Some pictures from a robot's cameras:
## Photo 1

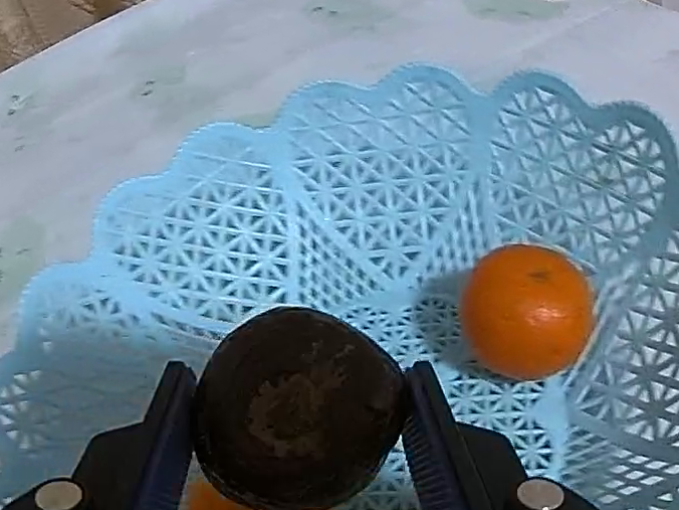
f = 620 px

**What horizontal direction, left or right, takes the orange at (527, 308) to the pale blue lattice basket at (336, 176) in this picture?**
left

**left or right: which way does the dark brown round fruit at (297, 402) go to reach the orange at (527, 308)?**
right

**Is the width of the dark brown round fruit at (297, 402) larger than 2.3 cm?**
Yes

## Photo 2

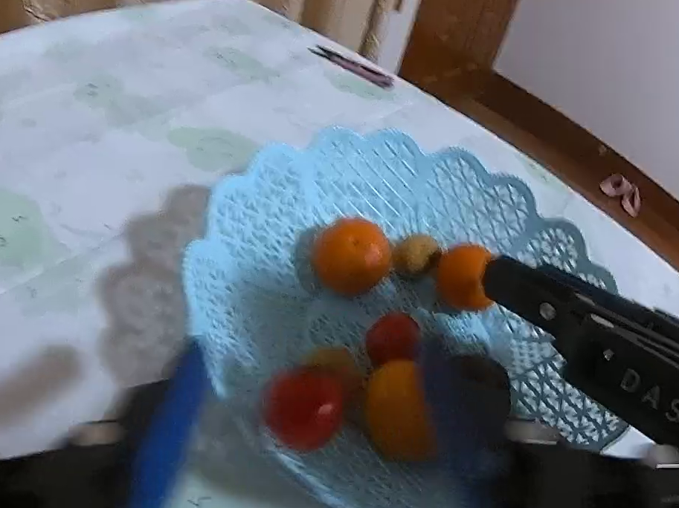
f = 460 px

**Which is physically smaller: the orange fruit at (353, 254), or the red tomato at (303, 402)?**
red tomato

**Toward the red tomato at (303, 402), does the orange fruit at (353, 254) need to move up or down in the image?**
down

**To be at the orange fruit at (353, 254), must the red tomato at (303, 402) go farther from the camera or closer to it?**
farther

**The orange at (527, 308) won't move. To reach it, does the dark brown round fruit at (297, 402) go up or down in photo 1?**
up

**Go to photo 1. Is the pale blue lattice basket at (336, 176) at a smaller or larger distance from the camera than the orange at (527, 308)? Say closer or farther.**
farther

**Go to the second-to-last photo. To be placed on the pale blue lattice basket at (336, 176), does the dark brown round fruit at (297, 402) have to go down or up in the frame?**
up

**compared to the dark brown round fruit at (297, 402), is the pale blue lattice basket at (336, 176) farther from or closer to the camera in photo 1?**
farther

